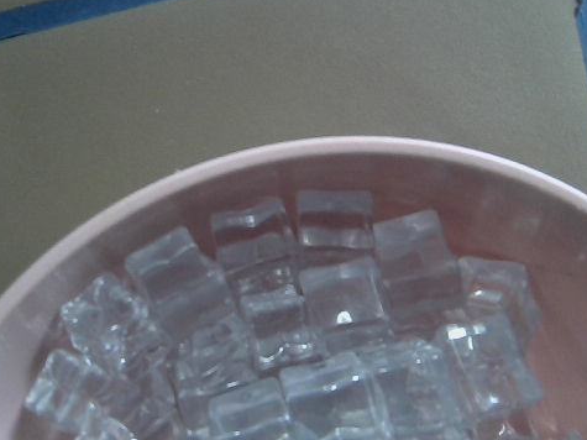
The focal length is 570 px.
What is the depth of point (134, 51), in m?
0.211
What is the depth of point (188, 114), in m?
0.213
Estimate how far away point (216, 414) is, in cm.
16.5
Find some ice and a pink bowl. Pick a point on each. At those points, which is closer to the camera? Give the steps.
Ice: at (255, 241), depth ≈ 17.0 cm
Pink bowl: at (506, 210), depth ≈ 14.2 cm
Compare the depths: 14.2 < 17.0
Answer: pink bowl
